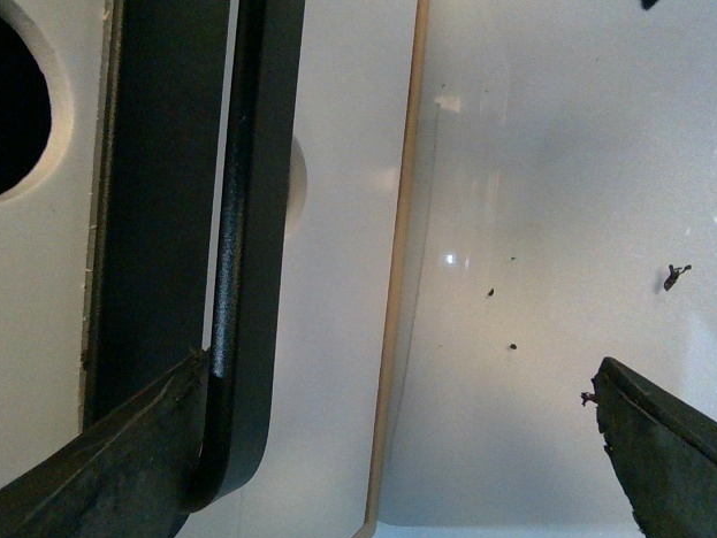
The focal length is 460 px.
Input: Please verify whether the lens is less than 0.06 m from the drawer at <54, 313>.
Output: no
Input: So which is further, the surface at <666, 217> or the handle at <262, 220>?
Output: surface at <666, 217>
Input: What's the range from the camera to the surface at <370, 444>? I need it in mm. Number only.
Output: 234
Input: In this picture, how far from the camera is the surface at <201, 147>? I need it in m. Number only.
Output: 0.102
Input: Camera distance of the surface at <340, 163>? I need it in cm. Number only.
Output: 18.1
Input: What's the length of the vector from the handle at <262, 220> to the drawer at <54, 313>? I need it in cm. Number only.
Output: 4.4
